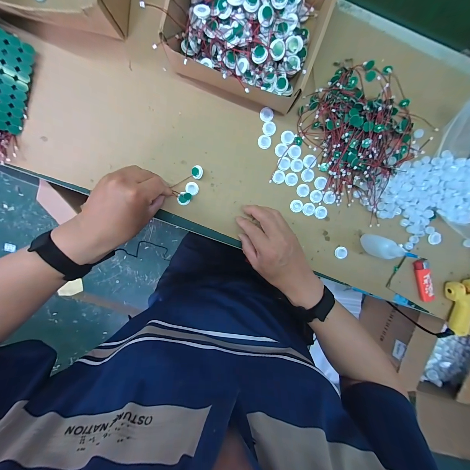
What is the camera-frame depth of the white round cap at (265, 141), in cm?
35.8
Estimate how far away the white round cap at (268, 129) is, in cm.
35.5
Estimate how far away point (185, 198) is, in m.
0.358
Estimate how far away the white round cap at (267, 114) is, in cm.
35.2
